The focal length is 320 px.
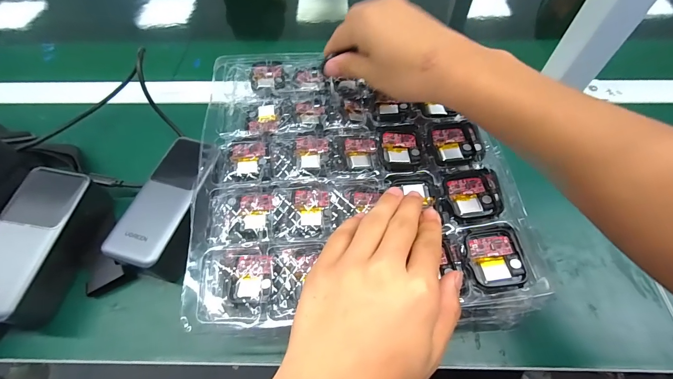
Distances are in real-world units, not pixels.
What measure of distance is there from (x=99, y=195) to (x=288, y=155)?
0.646ft

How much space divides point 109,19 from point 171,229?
2301 mm

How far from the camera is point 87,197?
0.301 m

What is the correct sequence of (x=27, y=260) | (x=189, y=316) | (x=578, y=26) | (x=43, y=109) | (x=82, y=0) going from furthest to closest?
(x=82, y=0), (x=43, y=109), (x=578, y=26), (x=27, y=260), (x=189, y=316)

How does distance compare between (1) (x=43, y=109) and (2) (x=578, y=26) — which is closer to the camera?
(2) (x=578, y=26)

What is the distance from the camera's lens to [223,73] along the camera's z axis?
1.153 ft

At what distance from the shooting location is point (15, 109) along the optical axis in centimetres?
43.8

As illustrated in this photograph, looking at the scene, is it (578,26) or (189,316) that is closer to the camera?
(189,316)

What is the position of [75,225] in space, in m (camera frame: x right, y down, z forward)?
(-0.241, 0.033, 0.291)

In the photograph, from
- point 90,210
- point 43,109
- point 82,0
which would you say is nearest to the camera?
point 90,210

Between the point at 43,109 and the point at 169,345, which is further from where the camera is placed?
the point at 43,109

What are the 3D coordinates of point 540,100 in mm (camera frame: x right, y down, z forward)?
(126, -55, 195)

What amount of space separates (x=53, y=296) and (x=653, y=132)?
1.513 ft

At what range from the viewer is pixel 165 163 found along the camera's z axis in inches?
12.19

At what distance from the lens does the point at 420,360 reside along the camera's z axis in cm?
17.5

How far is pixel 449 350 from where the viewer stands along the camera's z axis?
268 mm

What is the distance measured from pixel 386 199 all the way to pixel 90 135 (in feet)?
1.235

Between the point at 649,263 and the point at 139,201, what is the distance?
1.246 ft

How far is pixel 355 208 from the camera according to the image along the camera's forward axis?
0.881 feet

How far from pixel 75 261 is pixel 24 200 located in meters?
0.069

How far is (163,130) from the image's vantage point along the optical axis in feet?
1.315

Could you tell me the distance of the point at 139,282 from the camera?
0.991ft

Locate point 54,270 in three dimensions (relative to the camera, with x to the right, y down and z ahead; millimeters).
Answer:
(-248, 71, 277)
